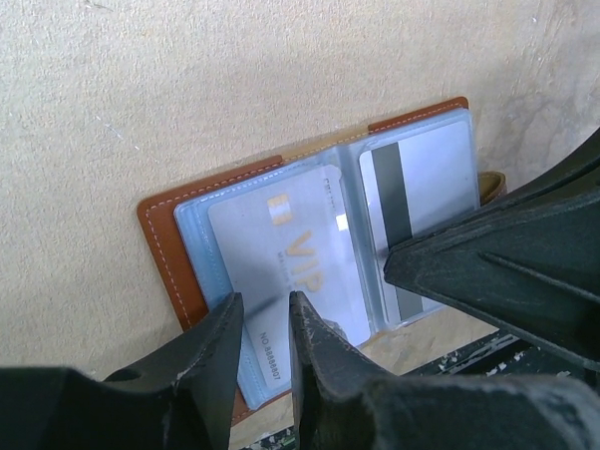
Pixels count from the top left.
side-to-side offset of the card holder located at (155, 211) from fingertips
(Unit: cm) Left by 3.8 centimetres
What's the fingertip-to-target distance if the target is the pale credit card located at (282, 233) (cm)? Around 2.6 centimetres
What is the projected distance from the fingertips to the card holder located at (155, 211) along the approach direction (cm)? Around 1.7 centimetres
